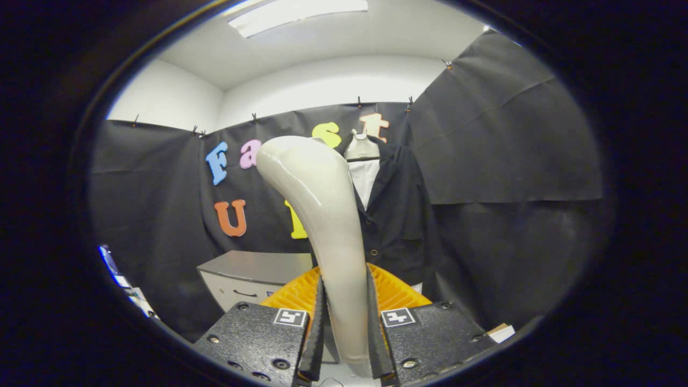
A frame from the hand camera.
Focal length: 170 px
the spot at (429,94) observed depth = 50.5cm.
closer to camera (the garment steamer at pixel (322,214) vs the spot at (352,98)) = The garment steamer at pixel (322,214).
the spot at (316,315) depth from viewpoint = 6.9cm.
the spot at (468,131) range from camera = 38.1cm.
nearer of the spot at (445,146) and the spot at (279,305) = The spot at (279,305).
